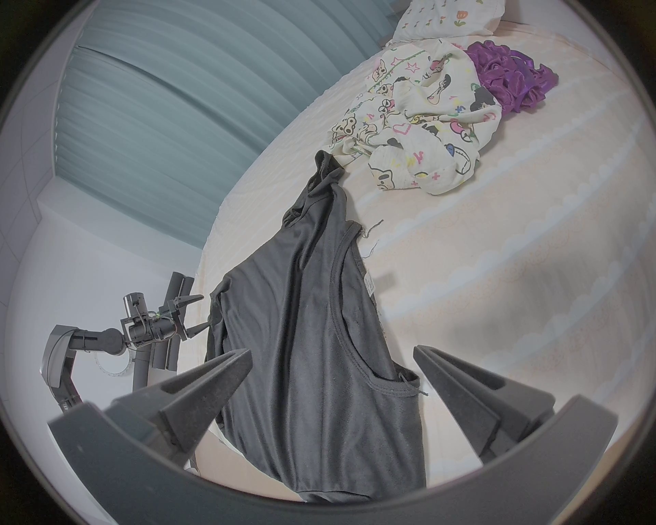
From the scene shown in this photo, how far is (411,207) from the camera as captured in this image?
191 mm

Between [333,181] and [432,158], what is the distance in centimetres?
17.1

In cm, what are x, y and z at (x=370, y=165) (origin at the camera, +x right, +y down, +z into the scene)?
(5.4, -12.2, 20.1)

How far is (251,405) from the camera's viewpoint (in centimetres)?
23.8

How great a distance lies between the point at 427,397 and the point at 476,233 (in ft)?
0.50

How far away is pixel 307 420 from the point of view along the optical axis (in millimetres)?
168

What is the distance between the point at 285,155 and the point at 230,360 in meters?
0.72

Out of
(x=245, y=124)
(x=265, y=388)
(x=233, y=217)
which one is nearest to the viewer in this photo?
(x=265, y=388)

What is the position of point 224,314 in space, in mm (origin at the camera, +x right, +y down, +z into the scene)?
(-263, 132, 407)

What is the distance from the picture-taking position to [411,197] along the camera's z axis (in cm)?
19.6

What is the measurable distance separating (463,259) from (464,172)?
89mm

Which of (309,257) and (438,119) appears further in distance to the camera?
(309,257)

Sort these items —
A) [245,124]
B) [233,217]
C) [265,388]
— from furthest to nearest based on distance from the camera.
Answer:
1. [245,124]
2. [233,217]
3. [265,388]

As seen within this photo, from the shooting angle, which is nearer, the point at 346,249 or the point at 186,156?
the point at 346,249

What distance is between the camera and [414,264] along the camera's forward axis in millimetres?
169

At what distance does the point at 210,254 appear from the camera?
868 millimetres

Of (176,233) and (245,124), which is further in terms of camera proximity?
(176,233)

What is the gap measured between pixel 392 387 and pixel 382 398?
0.63 inches

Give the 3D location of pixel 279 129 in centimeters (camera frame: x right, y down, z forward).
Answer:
(-37.9, -106.4, 118.0)

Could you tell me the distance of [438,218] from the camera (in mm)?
166

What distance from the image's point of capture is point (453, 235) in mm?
151

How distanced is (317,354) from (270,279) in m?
0.18

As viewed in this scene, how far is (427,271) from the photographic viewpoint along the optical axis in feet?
0.52
